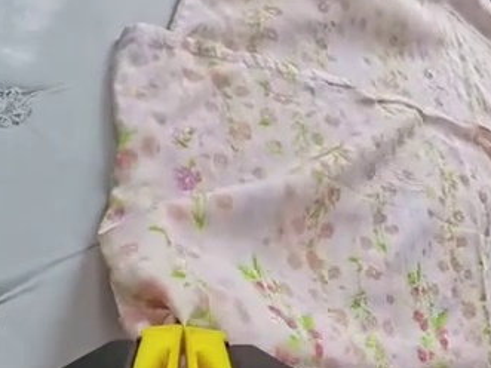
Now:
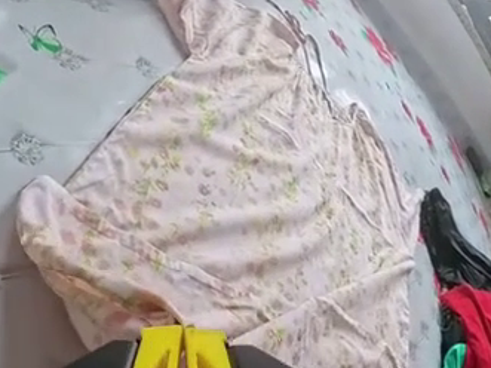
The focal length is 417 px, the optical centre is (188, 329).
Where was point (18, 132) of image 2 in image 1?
out of view
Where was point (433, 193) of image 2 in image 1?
out of view
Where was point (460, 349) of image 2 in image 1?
out of view
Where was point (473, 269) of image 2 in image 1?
out of view
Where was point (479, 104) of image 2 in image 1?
out of view
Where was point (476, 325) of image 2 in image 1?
out of view
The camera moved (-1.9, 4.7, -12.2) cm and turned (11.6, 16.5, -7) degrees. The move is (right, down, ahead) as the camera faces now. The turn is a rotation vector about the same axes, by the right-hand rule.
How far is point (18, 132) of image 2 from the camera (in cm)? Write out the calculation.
In image 1: out of view, so can't triangulate
Depth ≈ 32.2 cm
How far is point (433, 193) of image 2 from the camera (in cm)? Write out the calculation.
In image 1: out of view, so can't triangulate
Depth ≈ 96.2 cm
